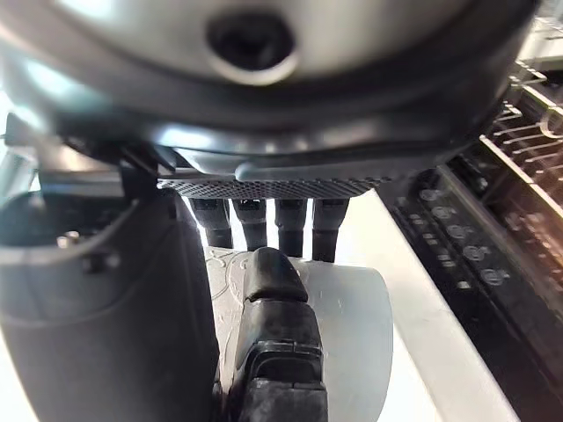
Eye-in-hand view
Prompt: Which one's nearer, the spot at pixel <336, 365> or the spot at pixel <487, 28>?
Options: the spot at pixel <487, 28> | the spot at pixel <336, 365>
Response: the spot at pixel <487, 28>

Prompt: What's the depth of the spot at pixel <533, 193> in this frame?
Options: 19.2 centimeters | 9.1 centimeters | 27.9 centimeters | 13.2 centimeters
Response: 27.9 centimeters

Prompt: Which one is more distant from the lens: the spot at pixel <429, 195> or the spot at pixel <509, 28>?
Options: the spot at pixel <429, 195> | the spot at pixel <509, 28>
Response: the spot at pixel <429, 195>

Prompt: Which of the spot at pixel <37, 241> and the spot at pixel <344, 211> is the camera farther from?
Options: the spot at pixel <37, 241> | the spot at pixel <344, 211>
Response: the spot at pixel <344, 211>

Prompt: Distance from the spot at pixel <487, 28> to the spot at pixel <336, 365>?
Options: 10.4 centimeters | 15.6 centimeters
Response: 10.4 centimeters

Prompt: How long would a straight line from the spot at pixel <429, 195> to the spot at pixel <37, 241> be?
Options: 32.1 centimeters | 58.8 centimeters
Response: 32.1 centimeters

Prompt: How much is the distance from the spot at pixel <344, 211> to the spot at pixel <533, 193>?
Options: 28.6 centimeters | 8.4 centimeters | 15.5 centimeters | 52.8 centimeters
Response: 28.6 centimeters

